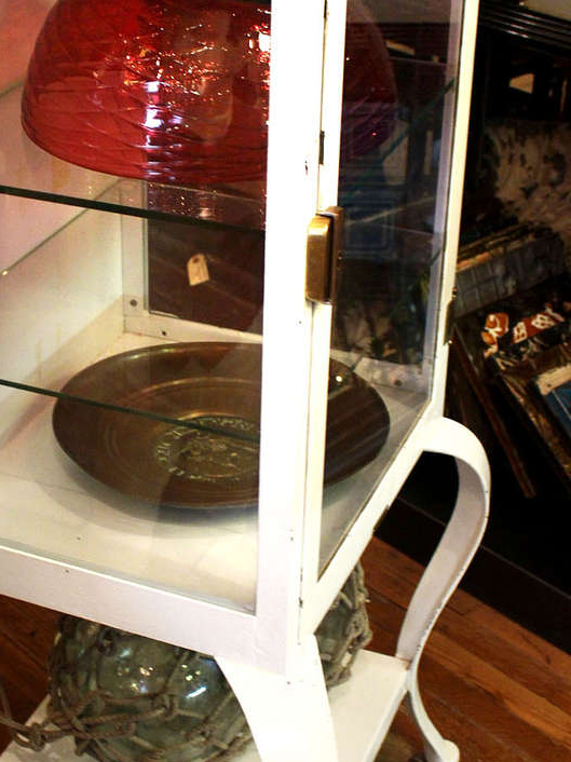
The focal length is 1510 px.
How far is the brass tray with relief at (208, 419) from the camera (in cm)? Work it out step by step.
Opposite edges: (52, 427), (390, 427)
Real size ≈ 28.6 cm
Apparent size = 390 - 52 = 338 px
Depth = focal length · real size / apparent size = 1510 · 28.6 / 338 = 127.8 cm
